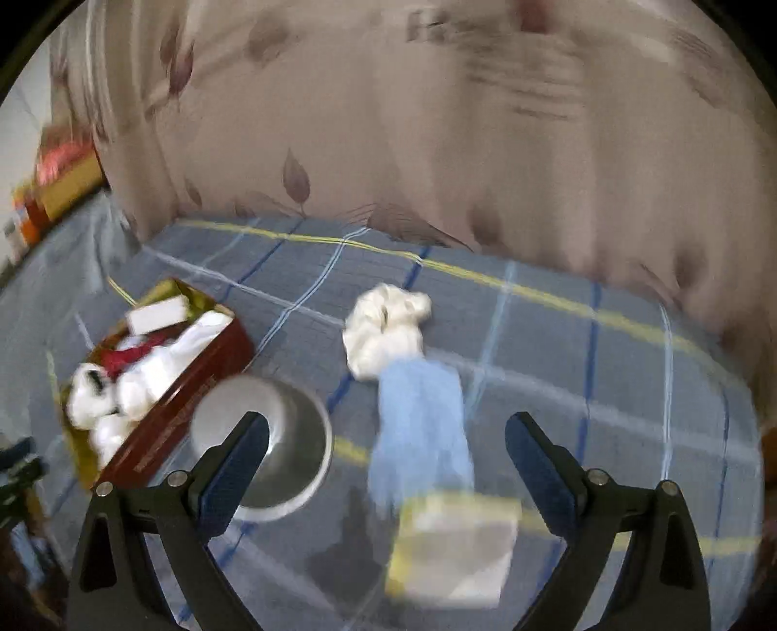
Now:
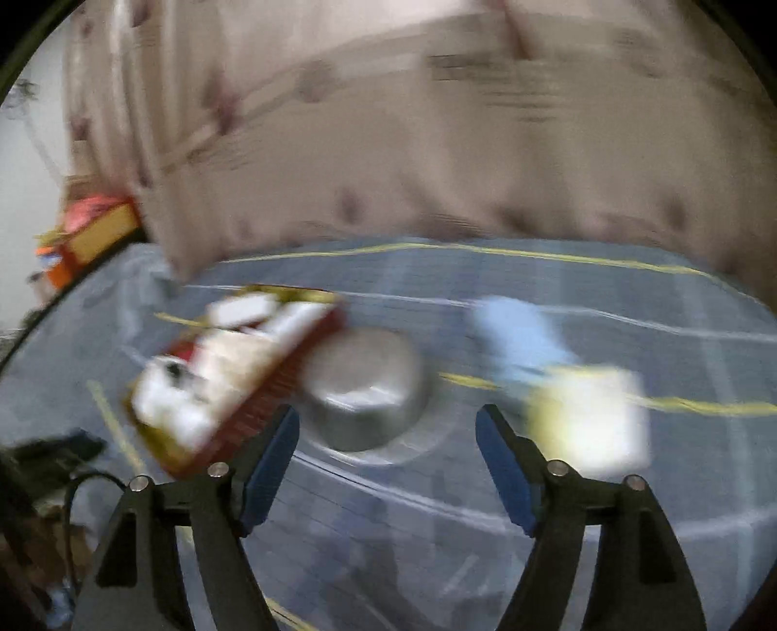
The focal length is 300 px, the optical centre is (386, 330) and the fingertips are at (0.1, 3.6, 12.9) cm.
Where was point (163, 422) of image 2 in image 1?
[90, 429]
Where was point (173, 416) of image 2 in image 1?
[95, 428]
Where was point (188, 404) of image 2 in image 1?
[108, 416]
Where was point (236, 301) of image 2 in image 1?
[152, 305]
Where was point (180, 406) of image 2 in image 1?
[101, 419]
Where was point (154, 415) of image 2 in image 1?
[83, 422]
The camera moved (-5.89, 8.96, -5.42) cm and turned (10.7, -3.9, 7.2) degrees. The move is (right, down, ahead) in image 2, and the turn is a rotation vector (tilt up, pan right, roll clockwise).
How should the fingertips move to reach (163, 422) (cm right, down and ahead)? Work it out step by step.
Match in image 1: (90, 429)
Lens distortion: too large to triangulate
Depth by eye ≈ 23.0 cm
Right of the camera ≈ -22.4 cm
Down from the camera ≈ 9.3 cm
From the fingertips = (right, down, depth) − fingertips = (-22.4, 9.3, 23.0) − (0.1, 3.6, 12.9) = (-22.5, 5.7, 10.1) cm
Between the fingers? no
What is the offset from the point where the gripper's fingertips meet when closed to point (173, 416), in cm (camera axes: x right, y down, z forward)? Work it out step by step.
Match in image 1: (95, 428)
Lens distortion: too large to triangulate
Depth by eye ≈ 22.8 cm
Right of the camera ≈ -20.7 cm
Down from the camera ≈ 8.4 cm
From the fingertips = (right, down, depth) − fingertips = (-20.7, 8.4, 22.8) − (0.1, 3.6, 12.9) = (-20.8, 4.8, 9.9) cm
Between the fingers? no
